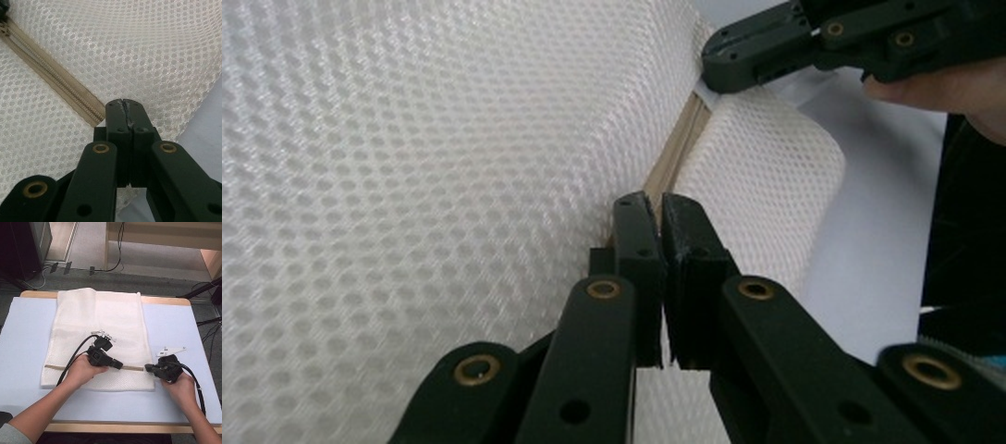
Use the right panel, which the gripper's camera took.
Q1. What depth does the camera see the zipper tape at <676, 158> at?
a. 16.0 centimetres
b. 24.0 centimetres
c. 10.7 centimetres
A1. a

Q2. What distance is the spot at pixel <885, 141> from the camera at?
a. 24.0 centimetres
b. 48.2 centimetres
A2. a

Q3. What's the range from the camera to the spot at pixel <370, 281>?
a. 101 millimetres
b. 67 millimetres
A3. a

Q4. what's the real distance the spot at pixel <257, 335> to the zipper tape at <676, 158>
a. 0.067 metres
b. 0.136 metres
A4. b

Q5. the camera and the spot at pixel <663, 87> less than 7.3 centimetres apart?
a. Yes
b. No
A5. b

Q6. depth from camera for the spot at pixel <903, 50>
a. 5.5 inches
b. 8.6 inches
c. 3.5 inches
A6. a

